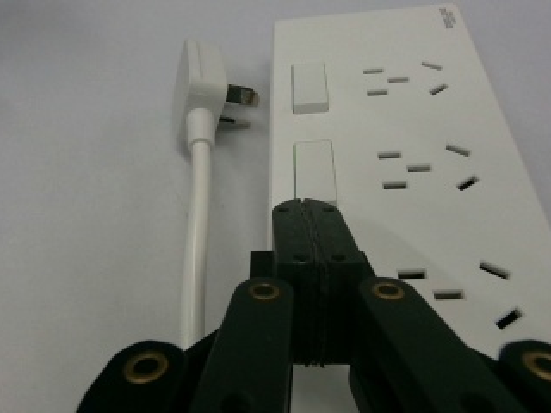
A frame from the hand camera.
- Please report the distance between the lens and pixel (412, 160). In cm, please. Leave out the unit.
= 13.0
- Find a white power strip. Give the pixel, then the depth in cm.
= (407, 155), 13.2 centimeters
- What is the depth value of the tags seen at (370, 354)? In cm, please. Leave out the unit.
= not in this picture
